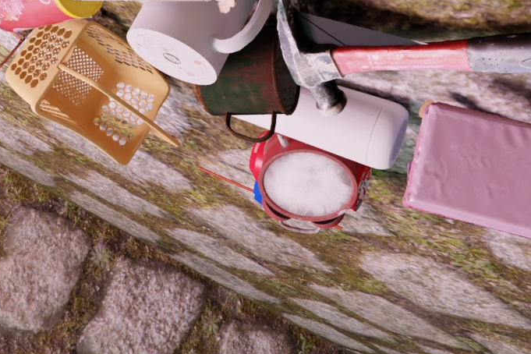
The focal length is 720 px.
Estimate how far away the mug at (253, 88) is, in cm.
66.4
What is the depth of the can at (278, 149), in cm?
89.8
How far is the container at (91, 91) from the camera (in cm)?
87.0
